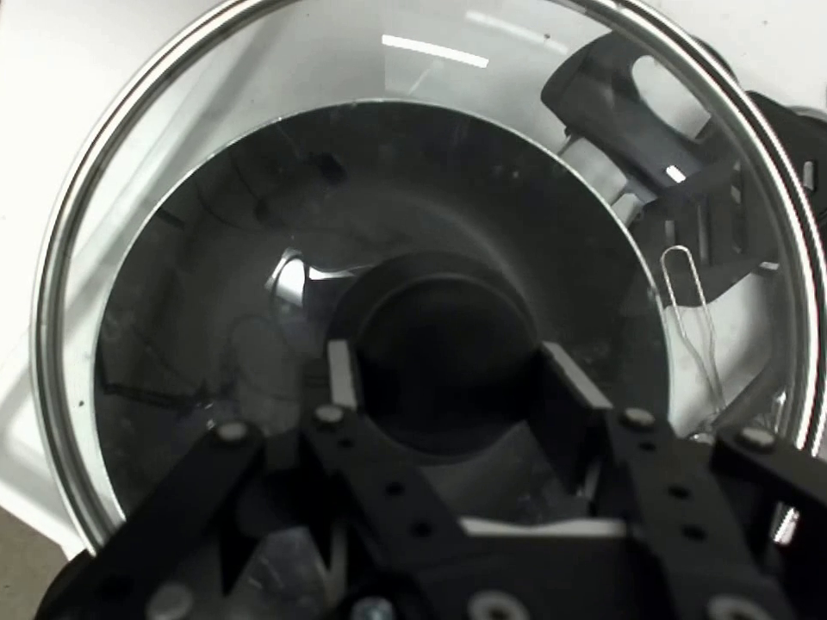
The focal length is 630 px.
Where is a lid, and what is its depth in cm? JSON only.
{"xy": [439, 182], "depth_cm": 20.6}
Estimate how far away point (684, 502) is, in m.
0.095
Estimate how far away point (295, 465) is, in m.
0.118
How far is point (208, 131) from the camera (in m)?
0.355
